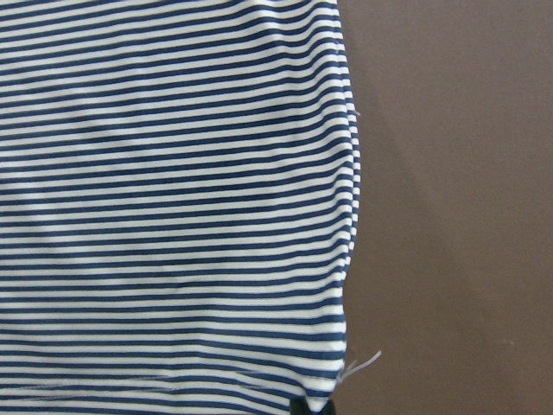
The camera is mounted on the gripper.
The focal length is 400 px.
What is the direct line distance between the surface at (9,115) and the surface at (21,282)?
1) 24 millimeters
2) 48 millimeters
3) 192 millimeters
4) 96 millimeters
4
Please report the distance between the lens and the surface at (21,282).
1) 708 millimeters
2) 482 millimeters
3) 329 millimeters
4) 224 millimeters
4
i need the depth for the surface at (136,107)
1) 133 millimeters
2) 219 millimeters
2
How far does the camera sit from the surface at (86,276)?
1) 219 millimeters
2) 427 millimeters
1
